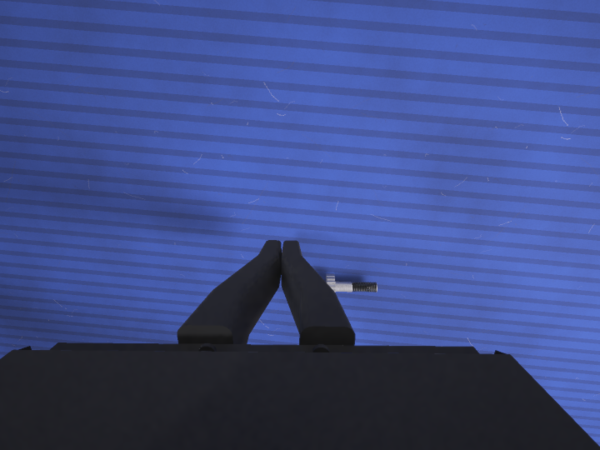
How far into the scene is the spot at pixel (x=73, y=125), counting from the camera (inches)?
roughly 6.8 inches
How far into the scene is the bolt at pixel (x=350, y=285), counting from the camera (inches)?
roughly 7.6 inches
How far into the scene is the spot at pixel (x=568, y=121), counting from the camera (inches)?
roughly 6.3 inches
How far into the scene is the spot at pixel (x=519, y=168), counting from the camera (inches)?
roughly 6.7 inches
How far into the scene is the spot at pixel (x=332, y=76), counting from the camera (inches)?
roughly 6.2 inches
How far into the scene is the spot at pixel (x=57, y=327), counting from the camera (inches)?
roughly 9.4 inches
